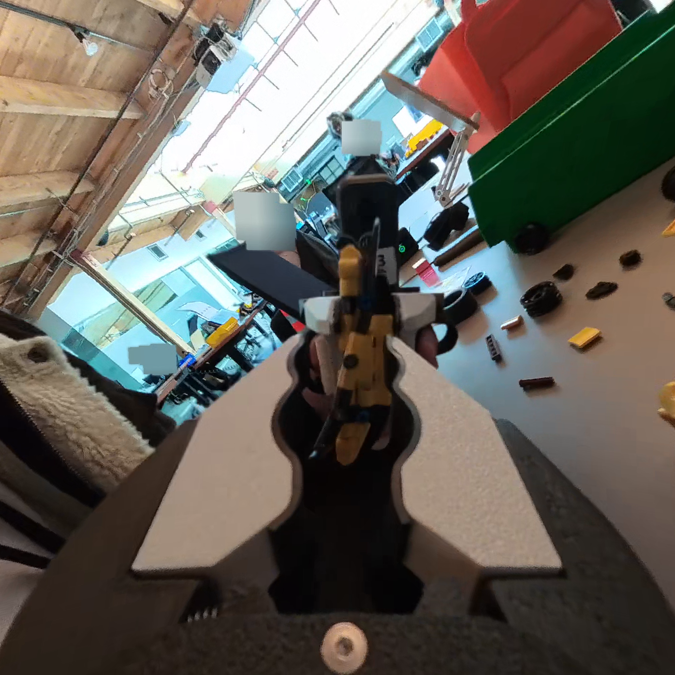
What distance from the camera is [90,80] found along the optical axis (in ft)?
14.12

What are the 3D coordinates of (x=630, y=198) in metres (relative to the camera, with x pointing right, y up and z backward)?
(0.292, 0.132, -0.394)

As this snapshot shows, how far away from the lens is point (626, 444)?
0.19 metres

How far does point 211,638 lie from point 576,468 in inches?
8.38

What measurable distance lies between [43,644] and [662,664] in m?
0.08

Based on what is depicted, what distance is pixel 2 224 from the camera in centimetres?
471.5

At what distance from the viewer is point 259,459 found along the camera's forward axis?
81mm

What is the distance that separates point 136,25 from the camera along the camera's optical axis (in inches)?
165.30

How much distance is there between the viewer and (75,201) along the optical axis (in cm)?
527.5

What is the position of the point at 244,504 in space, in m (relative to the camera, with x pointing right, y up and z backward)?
(-0.017, -0.032, -0.071)

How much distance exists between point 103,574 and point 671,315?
308mm

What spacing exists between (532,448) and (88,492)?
32.8 centimetres

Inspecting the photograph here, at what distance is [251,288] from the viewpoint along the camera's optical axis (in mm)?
1093

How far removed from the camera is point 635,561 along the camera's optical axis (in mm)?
58

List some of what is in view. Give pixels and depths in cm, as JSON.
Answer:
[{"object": "green bin", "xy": [616, 127], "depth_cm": 39.0}, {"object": "slim black-and-yellow lego strip", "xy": [360, 368], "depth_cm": 16.4}]
